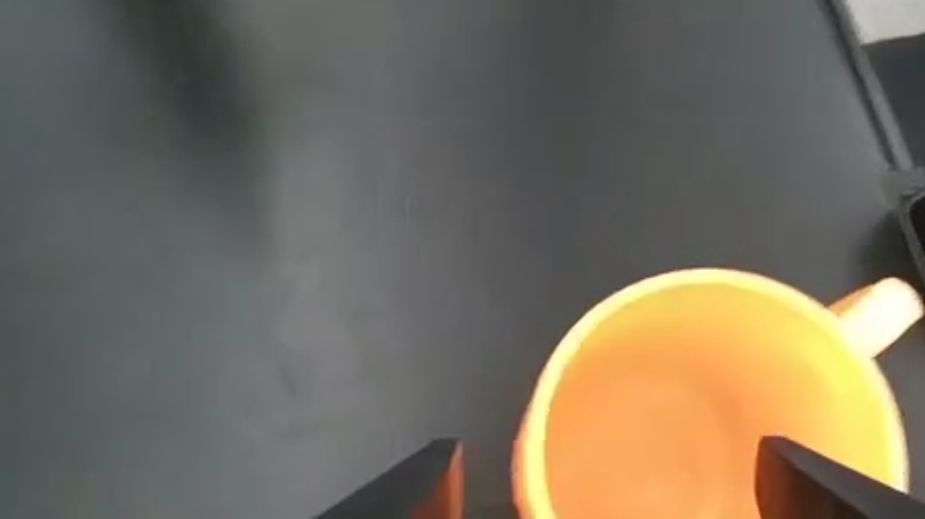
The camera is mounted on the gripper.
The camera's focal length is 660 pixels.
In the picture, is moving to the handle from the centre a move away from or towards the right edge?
towards
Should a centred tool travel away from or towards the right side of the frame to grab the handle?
towards
